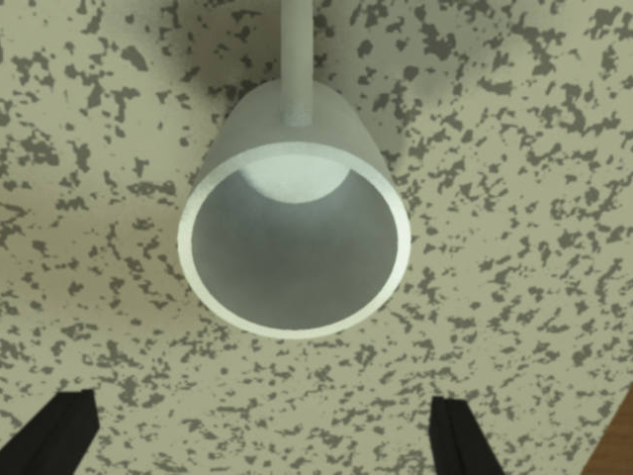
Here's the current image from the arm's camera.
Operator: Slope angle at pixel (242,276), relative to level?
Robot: About 88°.
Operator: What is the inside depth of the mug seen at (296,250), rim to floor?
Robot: About 9.1 cm.
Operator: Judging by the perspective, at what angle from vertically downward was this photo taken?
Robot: About 31°.
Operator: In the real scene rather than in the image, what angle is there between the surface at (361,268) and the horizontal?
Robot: About 88°.
